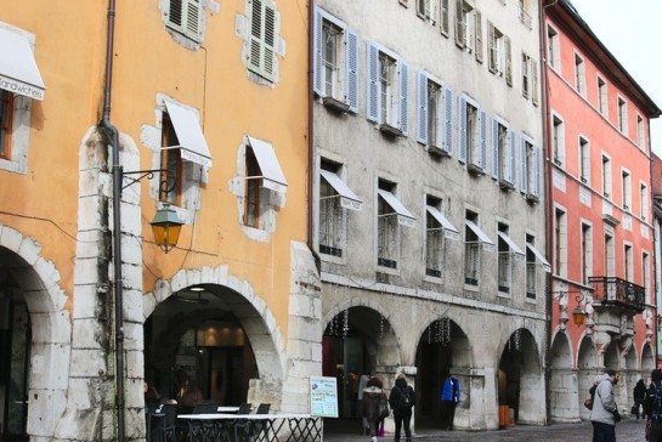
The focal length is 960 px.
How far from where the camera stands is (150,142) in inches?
612

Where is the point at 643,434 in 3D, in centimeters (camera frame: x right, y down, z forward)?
(859, 586, 2606)

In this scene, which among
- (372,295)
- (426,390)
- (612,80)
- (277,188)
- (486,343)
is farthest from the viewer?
(612,80)

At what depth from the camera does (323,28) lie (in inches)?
820

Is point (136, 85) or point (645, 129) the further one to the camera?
point (645, 129)

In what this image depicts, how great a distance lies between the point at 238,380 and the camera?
76.2 ft

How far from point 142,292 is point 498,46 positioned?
17355 millimetres

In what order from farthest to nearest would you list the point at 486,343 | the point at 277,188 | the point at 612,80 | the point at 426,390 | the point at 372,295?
the point at 612,80, the point at 426,390, the point at 486,343, the point at 372,295, the point at 277,188

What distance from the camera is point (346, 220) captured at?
20696 mm

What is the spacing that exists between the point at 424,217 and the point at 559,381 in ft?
33.4

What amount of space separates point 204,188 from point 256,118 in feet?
7.35

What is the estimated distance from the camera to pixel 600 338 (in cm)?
3356

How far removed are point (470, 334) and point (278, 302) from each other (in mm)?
8488

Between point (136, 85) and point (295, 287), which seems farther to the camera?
point (295, 287)

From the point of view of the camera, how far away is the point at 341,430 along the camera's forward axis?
23.6 meters

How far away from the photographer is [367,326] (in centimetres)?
2261

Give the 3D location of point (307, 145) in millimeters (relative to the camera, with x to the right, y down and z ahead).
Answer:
(-462, -1525, 19539)

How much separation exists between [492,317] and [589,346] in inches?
338

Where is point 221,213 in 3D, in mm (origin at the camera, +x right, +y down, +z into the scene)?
(-1911, -134, 16937)

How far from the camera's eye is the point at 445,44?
25638 mm

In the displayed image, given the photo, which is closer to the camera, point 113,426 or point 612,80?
point 113,426

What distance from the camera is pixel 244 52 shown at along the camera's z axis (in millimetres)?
18016

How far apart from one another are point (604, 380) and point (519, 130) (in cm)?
1579
